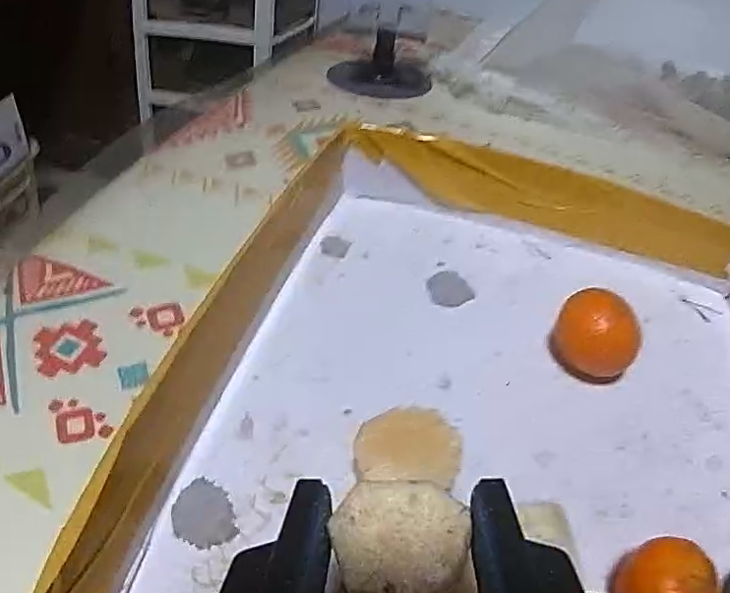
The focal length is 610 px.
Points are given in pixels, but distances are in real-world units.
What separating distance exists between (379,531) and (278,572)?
0.104ft

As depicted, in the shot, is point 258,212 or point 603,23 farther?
point 603,23

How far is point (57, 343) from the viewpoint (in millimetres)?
233

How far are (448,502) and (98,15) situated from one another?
5.182 ft

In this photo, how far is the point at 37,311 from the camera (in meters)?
0.245

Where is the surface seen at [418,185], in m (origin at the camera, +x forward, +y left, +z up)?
(0.311, -0.027, 0.058)

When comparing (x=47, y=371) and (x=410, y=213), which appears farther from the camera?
(x=410, y=213)

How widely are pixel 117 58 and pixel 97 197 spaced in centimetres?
132.1

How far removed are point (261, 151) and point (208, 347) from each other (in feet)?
0.633

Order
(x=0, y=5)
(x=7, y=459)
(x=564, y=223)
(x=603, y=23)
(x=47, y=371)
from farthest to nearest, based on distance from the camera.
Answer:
(x=0, y=5) → (x=603, y=23) → (x=564, y=223) → (x=47, y=371) → (x=7, y=459)

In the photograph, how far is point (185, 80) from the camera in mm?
1465

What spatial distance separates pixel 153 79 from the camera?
148.9cm

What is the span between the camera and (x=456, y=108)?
43.8 centimetres

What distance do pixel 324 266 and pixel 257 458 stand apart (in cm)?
10.5

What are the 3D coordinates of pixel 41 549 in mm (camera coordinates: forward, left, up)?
(166, 108, -81)

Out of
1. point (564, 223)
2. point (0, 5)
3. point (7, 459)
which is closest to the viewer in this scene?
point (7, 459)

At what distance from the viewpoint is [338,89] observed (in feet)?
1.445

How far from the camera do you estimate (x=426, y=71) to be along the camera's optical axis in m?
0.480

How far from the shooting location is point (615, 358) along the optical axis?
226 mm

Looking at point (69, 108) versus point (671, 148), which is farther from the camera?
point (69, 108)

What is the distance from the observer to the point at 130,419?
0.512ft

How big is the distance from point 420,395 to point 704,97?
452mm

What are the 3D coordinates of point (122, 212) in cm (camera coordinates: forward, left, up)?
(30.5, 13.0, 4.6)
